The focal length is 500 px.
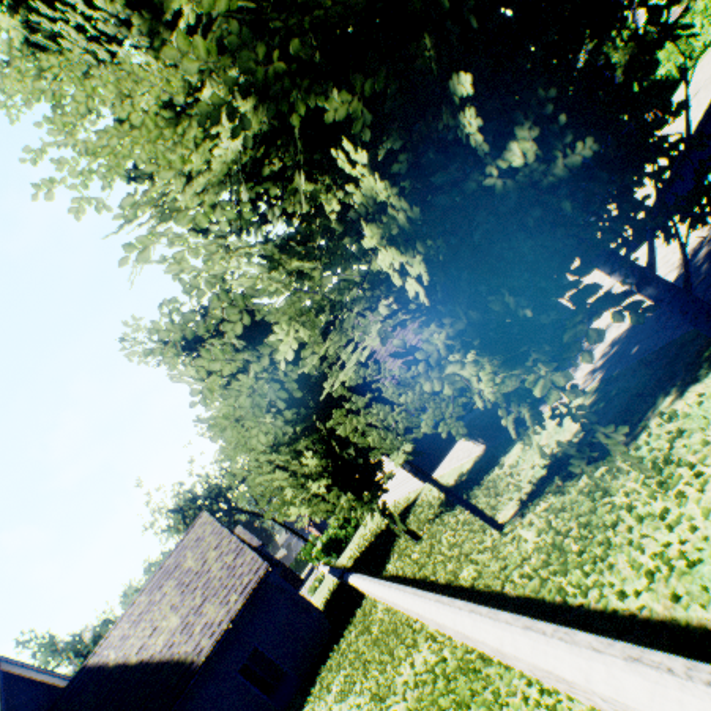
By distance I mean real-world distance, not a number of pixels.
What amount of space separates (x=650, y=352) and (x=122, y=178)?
855 centimetres

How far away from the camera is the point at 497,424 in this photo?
553 inches

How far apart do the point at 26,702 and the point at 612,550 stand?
85.6 ft

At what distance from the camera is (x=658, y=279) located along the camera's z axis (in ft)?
10.8

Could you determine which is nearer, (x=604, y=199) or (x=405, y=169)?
(x=405, y=169)

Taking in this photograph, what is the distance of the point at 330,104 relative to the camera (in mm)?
2242

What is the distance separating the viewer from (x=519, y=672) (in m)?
5.79

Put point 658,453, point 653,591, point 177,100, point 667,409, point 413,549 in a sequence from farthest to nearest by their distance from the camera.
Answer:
point 413,549 → point 667,409 → point 658,453 → point 653,591 → point 177,100

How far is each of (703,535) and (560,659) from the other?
1.91 metres

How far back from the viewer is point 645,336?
9166mm

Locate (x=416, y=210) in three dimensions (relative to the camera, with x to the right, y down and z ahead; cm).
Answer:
(30, -72, 256)

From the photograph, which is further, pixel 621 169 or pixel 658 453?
pixel 658 453

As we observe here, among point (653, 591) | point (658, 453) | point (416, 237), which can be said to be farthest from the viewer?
point (658, 453)

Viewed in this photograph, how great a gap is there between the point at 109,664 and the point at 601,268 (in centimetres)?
2532

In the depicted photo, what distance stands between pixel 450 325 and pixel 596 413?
698 centimetres

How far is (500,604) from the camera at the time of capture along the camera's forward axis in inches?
295

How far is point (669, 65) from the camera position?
28998 millimetres

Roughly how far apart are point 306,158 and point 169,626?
22.6 meters

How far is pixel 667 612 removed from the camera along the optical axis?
4460 millimetres

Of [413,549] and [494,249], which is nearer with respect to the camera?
[494,249]

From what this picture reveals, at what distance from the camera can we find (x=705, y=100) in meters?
18.7

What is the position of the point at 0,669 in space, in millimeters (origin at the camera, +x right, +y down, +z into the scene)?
(-15354, 13578, 20831)

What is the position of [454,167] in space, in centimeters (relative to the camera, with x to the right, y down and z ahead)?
(49, -93, 257)
